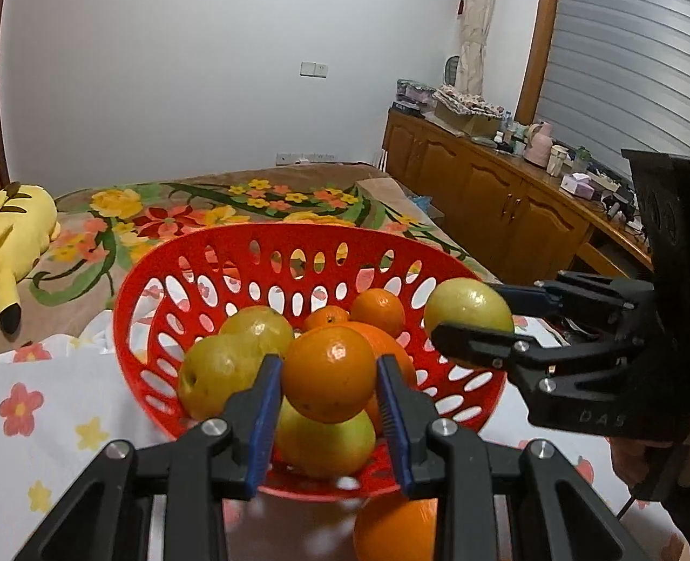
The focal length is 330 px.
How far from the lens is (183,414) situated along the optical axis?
155mm

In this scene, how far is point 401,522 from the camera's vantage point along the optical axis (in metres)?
0.126

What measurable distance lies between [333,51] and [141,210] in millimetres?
1511

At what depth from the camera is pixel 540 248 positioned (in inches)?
50.65

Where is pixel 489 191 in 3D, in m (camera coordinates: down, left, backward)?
(-0.440, -0.723, -1.497)

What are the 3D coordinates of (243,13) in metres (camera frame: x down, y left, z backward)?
(-1.460, 0.539, -1.311)

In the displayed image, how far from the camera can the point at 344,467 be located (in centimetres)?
14.5

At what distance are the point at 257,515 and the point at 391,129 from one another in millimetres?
2310

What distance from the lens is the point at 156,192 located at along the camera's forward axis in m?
1.039

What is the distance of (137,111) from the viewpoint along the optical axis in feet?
4.596

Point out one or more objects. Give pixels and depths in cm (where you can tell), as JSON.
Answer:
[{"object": "floral cloth", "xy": [38, 405]}, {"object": "red basket", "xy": [280, 242], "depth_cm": 29.1}]

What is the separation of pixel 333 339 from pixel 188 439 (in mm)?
62

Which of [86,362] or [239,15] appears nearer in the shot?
[86,362]

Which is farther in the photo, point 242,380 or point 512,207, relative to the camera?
point 512,207

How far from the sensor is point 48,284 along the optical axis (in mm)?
567

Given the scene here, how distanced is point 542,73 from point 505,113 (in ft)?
1.287

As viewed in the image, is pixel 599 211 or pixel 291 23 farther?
pixel 291 23

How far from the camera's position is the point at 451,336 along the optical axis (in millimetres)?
159
